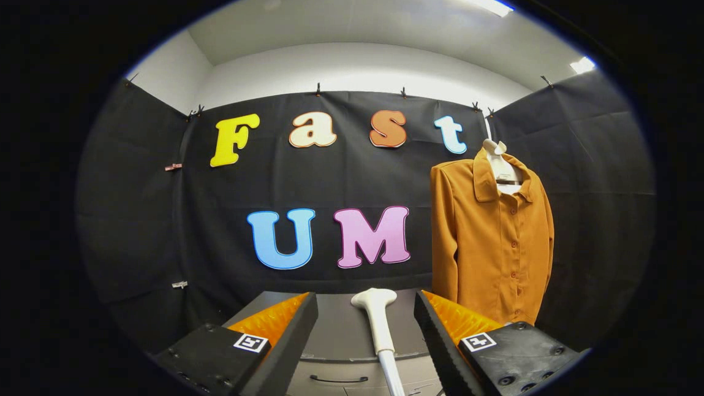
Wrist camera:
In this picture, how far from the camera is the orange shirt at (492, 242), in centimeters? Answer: 36.9 cm
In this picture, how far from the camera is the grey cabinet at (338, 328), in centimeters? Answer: 34.1 cm
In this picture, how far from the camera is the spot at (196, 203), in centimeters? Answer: 83.1 cm
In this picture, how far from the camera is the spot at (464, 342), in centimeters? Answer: 5.2 cm
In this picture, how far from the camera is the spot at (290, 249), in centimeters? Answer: 86.7 cm
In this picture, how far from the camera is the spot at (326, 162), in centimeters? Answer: 94.4 cm
